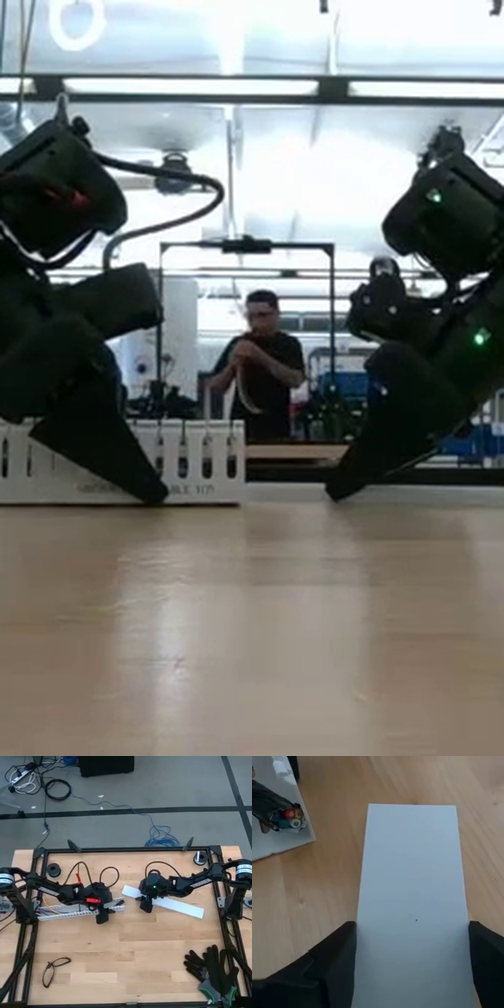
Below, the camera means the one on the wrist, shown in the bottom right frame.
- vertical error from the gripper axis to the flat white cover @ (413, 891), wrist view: 1.4 cm up
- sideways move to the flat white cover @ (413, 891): 0.2 cm to the right
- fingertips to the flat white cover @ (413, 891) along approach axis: 1.6 cm
